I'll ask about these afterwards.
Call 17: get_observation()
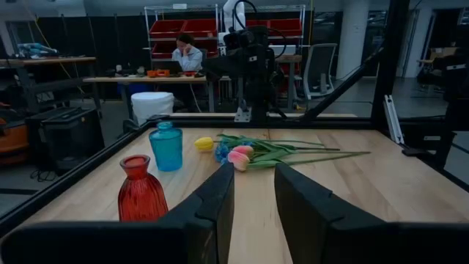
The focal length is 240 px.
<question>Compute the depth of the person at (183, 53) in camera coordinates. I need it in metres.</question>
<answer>The distance between the camera and the person at (183, 53) comes out to 3.08 metres.</answer>
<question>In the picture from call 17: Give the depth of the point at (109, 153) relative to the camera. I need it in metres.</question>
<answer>Relative to the camera, the point at (109, 153) sits at a depth of 0.58 metres.</answer>
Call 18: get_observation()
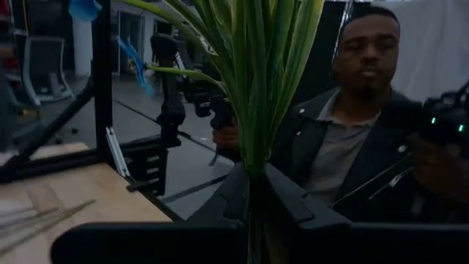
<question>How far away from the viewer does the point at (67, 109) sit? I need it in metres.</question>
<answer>The picture puts the point at (67, 109) at a depth of 0.61 metres.</answer>
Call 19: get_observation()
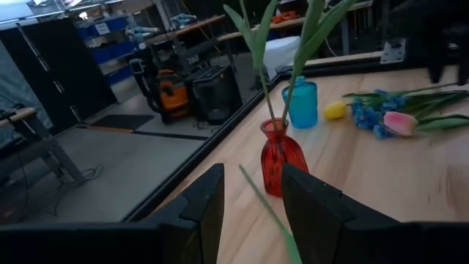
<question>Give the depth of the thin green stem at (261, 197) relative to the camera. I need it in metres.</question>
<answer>The camera sees the thin green stem at (261, 197) at a depth of 0.36 metres.</answer>
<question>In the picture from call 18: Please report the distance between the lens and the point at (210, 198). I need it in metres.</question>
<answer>The camera sees the point at (210, 198) at a depth of 0.07 metres.</answer>
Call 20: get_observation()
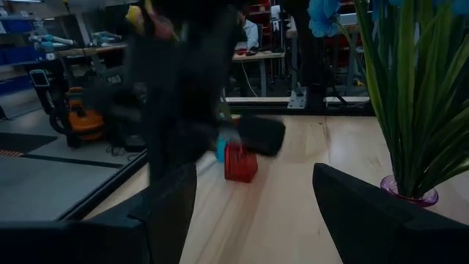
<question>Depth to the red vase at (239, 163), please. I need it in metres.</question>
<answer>The red vase at (239, 163) has a depth from the camera of 0.43 metres.</answer>
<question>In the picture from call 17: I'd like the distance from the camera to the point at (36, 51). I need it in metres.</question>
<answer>The point at (36, 51) has a depth from the camera of 3.13 metres.</answer>
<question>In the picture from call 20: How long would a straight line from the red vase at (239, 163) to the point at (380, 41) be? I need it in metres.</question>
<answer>The red vase at (239, 163) and the point at (380, 41) are 0.31 metres apart.</answer>
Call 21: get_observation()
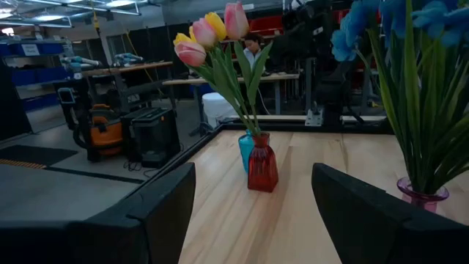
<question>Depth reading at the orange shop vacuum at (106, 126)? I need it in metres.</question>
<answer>The distance from the camera to the orange shop vacuum at (106, 126) is 2.62 metres.</answer>
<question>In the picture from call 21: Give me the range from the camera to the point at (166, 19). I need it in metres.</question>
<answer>From the lens, the point at (166, 19) is about 4.71 metres away.</answer>
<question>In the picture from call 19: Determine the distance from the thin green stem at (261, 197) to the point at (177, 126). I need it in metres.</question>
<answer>The estimated distance from the point at (177, 126) to the thin green stem at (261, 197) is 2.65 metres.</answer>
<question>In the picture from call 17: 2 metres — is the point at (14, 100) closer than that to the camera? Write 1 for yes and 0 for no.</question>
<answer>0</answer>
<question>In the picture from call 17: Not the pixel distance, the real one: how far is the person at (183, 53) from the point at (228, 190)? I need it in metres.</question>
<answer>The direct distance between the person at (183, 53) and the point at (228, 190) works out to 3.26 metres.</answer>
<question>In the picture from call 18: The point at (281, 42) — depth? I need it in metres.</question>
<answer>The z-distance from the camera to the point at (281, 42) is 0.08 metres.</answer>
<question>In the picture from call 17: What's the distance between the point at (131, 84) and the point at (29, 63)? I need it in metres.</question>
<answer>Straight-line distance, the point at (131, 84) to the point at (29, 63): 1.19 metres.</answer>
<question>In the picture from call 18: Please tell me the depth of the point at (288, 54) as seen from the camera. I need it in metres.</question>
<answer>The point at (288, 54) appears at a camera distance of 0.08 metres.</answer>
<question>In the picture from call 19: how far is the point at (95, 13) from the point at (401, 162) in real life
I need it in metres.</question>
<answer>The 3D distance between the point at (401, 162) and the point at (95, 13) comes to 5.83 metres.</answer>
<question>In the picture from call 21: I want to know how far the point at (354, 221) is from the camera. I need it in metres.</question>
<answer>From the lens, the point at (354, 221) is about 0.08 metres away.</answer>
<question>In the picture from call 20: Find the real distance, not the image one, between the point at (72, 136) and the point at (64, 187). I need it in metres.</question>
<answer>The real-world distance between the point at (72, 136) and the point at (64, 187) is approximately 0.88 metres.</answer>
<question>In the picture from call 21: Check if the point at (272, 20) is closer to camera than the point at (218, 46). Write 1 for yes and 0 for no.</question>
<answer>0</answer>
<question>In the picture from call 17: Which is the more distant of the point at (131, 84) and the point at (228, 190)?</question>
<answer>Of the pair the point at (131, 84) and the point at (228, 190), the one farther out is the point at (131, 84).</answer>
